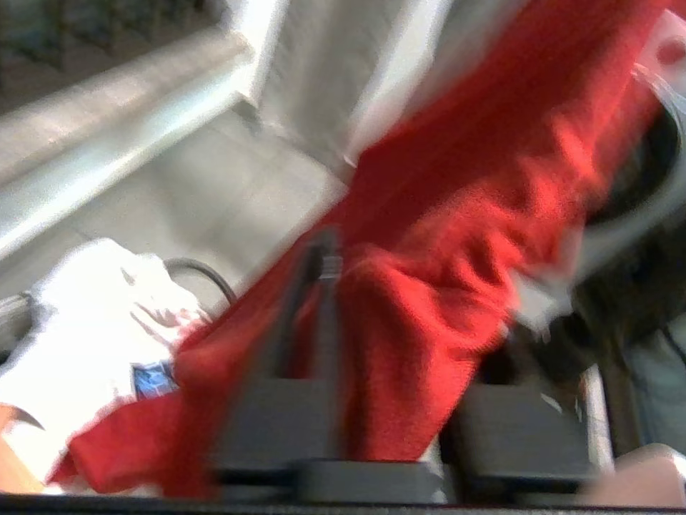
Roughly how far is pixel (x=271, y=67) from pixel (x=7, y=275) in the actual scene?
Options: 66.2 cm | 144.8 cm | 30.3 cm
66.2 cm
If you measured straight from pixel (x=90, y=214) to pixel (x=177, y=300) with a ruler, what would you get?
Options: 57.9 cm | 109.3 cm | 206.6 cm | 390.3 cm
57.9 cm
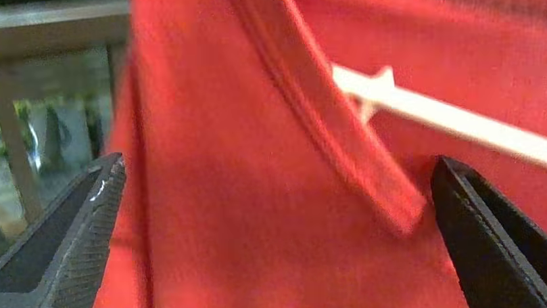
Roughly how far is pixel (x=435, y=72) from pixel (x=435, y=139) in the actual scene?
Options: 2.1 cm | 3.8 cm
2.1 cm
If you measured straight from pixel (x=353, y=172) to pixel (x=307, y=114) with a ruler, what would you get?
Options: 4.9 cm | 2.4 cm
2.4 cm
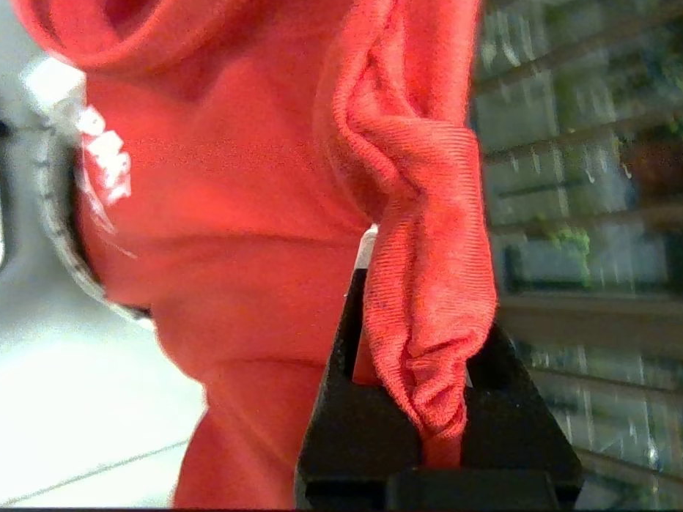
Roughly how far is pixel (x=128, y=453) from pixel (x=128, y=406) in the actual scene?
Options: 3.8 cm | 7.0 cm
7.0 cm
If you measured straight from pixel (x=543, y=355) to pixel (x=12, y=376) with a ruler, what would you get?
Options: 81.9 cm | 118.4 cm | 171.0 cm | 247.1 cm
81.9 cm
